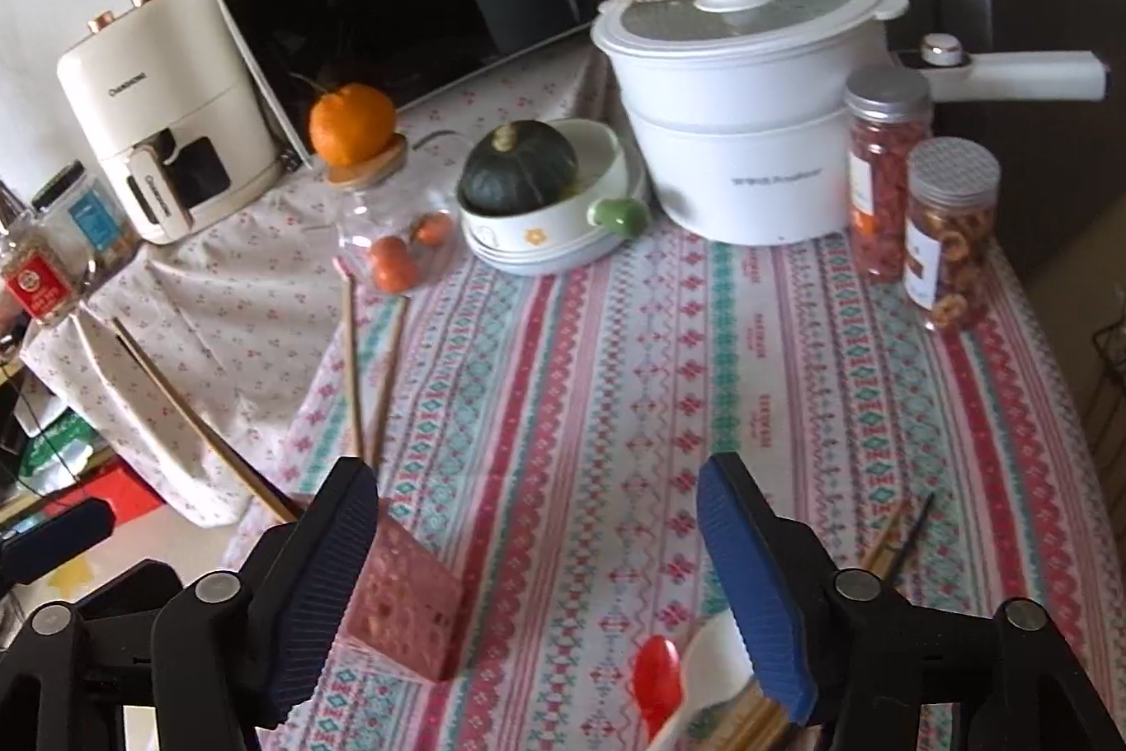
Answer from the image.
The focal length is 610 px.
**Question:** hey, quick one: which side does the white pot at (754, 57) need to scoot toward to be centred horizontally in the picture?
Options: left | right
**Answer:** left

**Question:** Compared to the green squash, does the white pot at (754, 57) lie to the left or the right in this wrist-camera image?
Options: left | right
**Answer:** right

**Question:** With the gripper fingers opening to 50 millimetres, is the green squash narrow enough to fit between them?
Options: Yes | No
**Answer:** No

**Question:** Taking the green squash as the fixed target, in which direction, right or left, must the white spoon at (718, 668) travel within the frame?
Options: right | left
**Answer:** left

**Question:** From the camera's viewpoint, does the green squash sit closer or farther than the red spoon at (658, 690)?
Options: closer | farther
**Answer:** farther

**Question:** To reach where the green squash sits, must the white spoon at (718, 668) move closer to the camera or farther from the camera?
Options: closer | farther
**Answer:** farther

